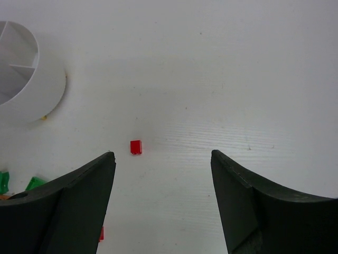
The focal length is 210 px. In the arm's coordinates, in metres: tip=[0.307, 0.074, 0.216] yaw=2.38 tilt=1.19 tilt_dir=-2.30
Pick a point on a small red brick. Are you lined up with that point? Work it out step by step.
Small red brick: at (135, 147)
Going straight down, the gripper lands at: (177, 178)
Error right in the image ≈ -0.064 m
Error up in the image ≈ 0.048 m
Image right, in the arm's axes = (cos(yaw), sin(yaw)) = (cos(2.38), sin(2.38)) = (-0.724, 0.690)
Image up, in the arm's axes = (-sin(yaw), cos(yaw)) = (-0.690, -0.724)
Move = error right · image right + error up · image up = -0.064 · (-0.724, 0.690) + 0.048 · (-0.690, -0.724) = (0.013, -0.079) m
Target = tip + move = (0.307, 0.074) + (0.013, -0.079) = (0.320, -0.005) m
Length of the move = √(0.013² + (-0.079)²) = 0.080 m
Lined up (within 0.02 m)? 0.080 ≥ 0.02, so no
